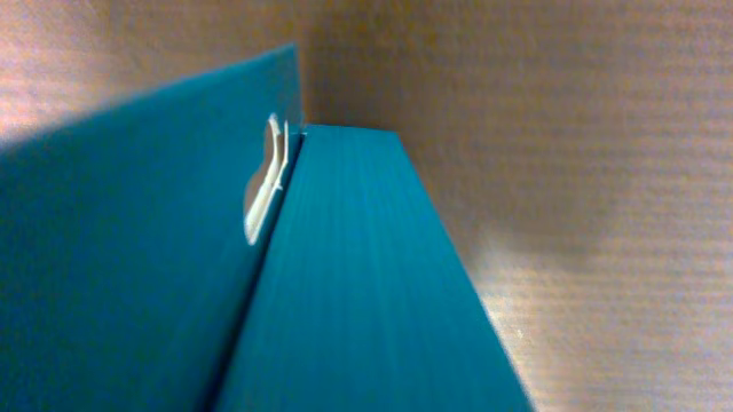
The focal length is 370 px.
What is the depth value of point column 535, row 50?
7.5 cm

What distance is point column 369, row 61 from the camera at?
7.6 cm

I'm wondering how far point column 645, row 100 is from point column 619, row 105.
0.6 cm

